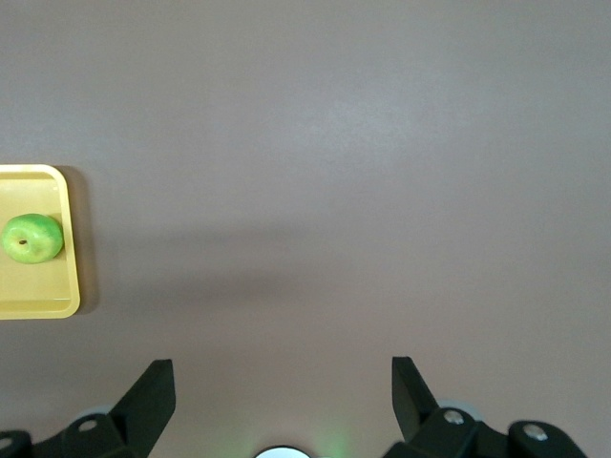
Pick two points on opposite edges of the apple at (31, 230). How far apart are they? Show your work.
Real size ≈ 8.1 cm
Edges: (31, 213), (31, 263)
Size in the image = 263 − 213 = 50 px
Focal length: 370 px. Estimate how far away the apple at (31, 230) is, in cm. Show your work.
Distance from the camera = focal length × real size ÷ size in the image = 370 × 8.1 ÷ 50 = 59.9 cm
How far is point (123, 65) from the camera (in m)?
0.595
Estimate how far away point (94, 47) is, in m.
0.590
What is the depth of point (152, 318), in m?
0.670
